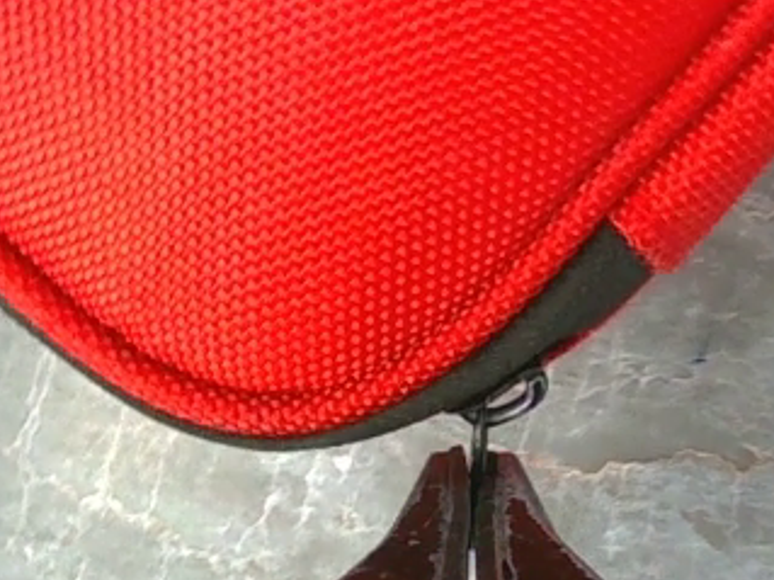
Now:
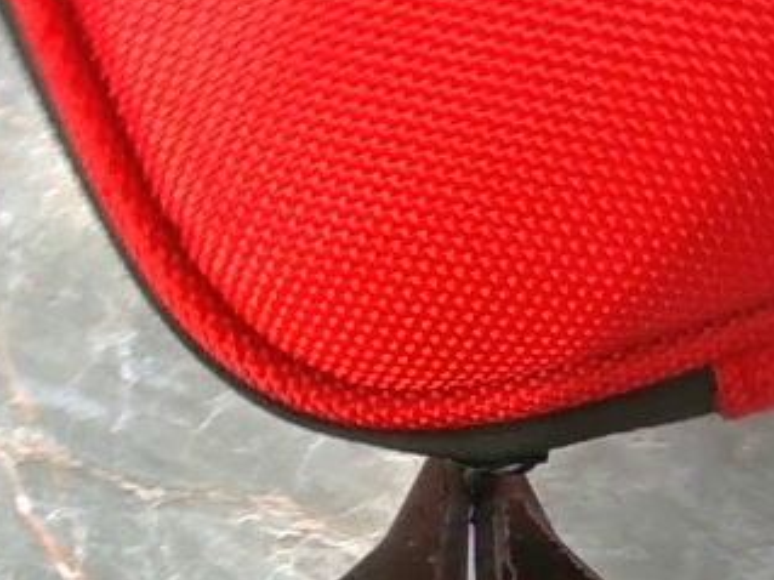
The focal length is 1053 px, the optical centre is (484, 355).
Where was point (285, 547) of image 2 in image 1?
out of view
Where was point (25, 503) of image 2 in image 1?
out of view
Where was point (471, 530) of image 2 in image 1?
on the gripper
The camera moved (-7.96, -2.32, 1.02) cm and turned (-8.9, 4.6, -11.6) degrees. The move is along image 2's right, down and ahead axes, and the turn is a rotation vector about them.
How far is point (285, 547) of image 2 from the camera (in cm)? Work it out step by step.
In image 1: out of view, so can't triangulate
Depth by eye ~ 22.5 cm
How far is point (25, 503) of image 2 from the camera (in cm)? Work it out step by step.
In image 1: out of view, so can't triangulate
Depth by eye ~ 22.7 cm
